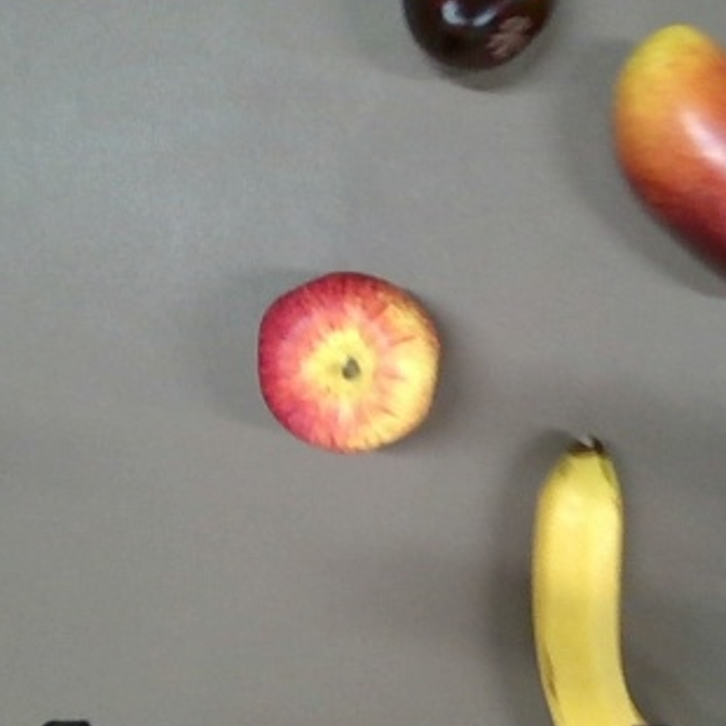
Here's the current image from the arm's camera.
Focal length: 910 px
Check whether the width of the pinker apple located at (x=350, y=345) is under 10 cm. yes
